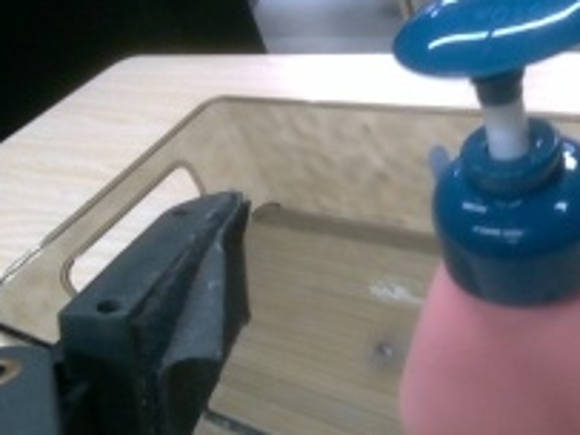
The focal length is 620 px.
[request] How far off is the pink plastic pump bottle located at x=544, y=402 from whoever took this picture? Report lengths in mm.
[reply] 122 mm
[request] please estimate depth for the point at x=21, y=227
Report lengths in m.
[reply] 0.476 m
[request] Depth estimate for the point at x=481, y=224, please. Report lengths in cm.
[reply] 11.6 cm
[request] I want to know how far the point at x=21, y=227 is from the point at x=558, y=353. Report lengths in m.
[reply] 0.429 m
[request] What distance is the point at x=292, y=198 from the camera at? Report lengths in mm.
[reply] 370 mm
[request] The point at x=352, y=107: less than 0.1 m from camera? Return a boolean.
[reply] false
